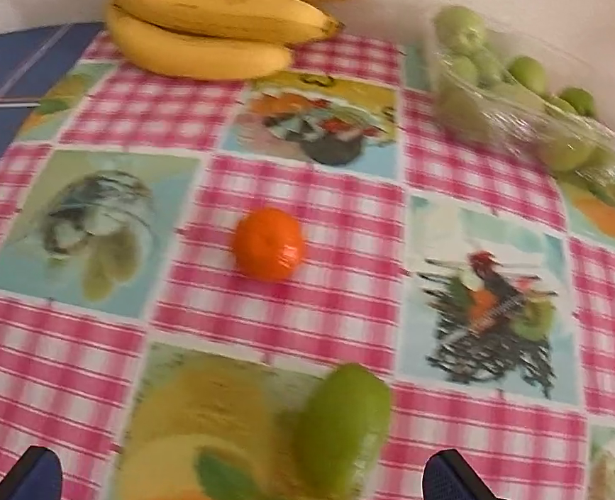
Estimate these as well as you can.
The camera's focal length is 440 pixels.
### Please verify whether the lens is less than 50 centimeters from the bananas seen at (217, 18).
yep

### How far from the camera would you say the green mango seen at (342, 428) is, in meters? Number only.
0.158

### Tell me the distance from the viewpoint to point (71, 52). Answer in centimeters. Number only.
36.0

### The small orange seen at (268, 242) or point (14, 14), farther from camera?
point (14, 14)

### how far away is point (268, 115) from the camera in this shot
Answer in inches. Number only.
11.9

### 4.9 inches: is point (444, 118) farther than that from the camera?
yep

